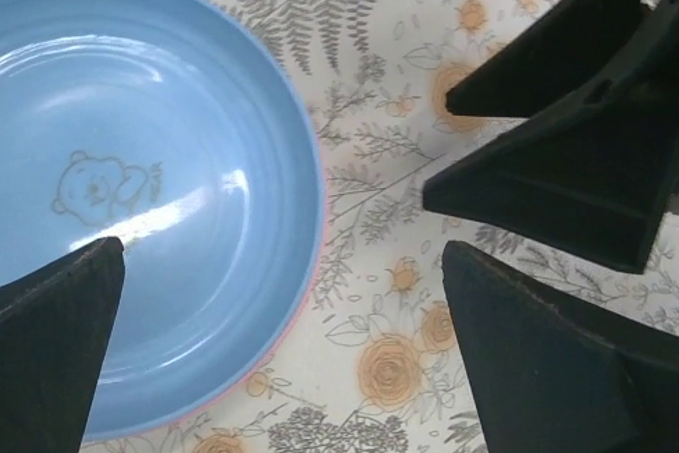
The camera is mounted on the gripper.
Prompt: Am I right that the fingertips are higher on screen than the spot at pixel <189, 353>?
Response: yes

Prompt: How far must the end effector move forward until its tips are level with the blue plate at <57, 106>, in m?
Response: 0.10 metres

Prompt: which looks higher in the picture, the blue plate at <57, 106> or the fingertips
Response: the blue plate at <57, 106>

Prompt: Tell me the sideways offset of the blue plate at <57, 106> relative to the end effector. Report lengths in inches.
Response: left by 4 inches

